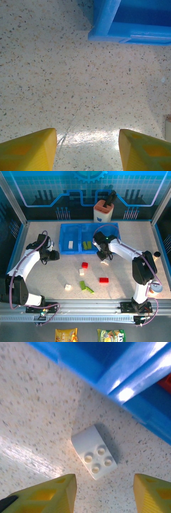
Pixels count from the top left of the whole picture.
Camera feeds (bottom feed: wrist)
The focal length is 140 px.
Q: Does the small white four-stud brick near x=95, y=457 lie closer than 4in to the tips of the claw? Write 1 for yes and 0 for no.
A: 1
